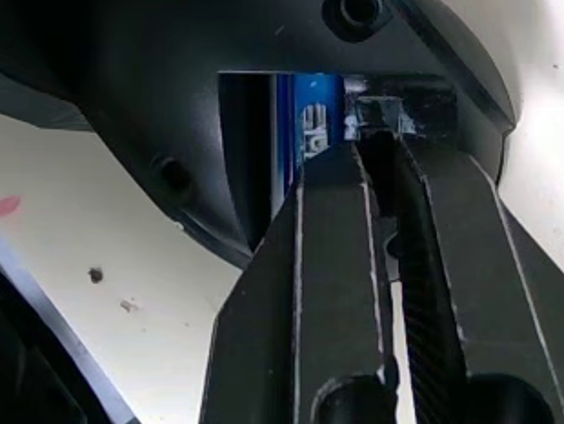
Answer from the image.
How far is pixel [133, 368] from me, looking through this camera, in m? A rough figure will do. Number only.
0.16
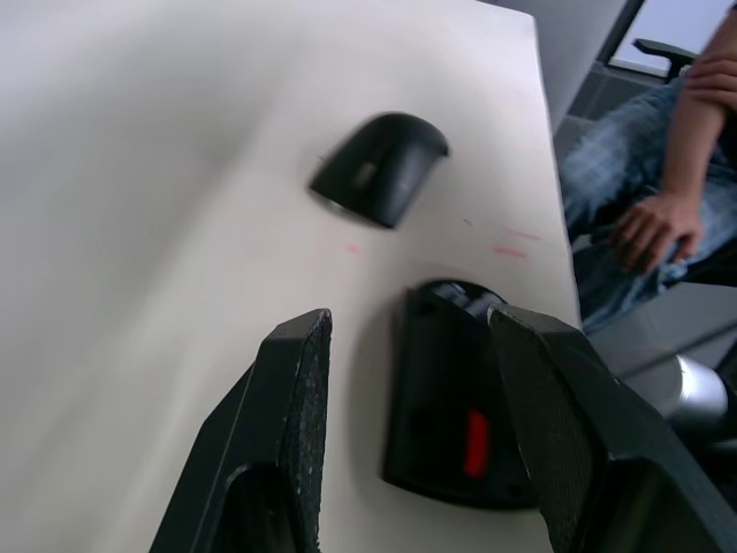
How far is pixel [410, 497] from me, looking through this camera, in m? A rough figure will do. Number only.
0.15
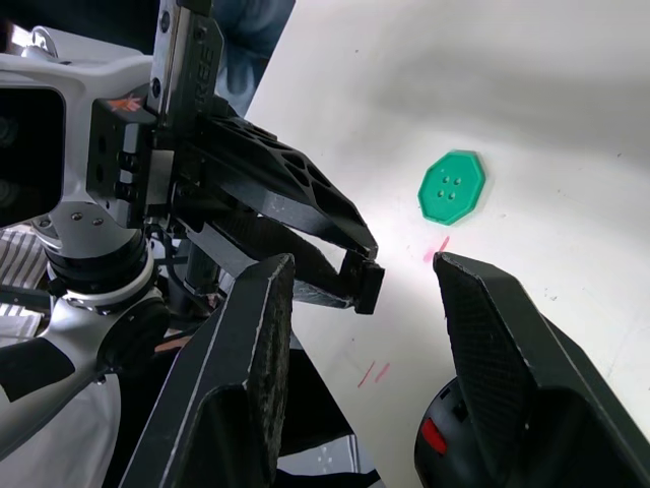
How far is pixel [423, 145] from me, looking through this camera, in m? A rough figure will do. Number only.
0.27
